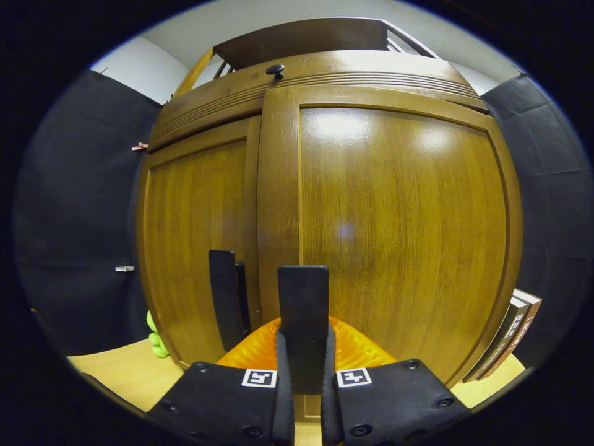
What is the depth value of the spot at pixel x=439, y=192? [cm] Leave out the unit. 14.7
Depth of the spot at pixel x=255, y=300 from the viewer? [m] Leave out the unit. 0.204
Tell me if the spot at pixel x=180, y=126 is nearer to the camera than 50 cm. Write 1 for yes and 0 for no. 1
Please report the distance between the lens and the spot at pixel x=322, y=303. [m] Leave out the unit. 0.102
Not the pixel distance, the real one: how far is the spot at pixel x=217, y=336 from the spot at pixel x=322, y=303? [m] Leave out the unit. 0.225
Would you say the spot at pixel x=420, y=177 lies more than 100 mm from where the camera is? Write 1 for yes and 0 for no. 1
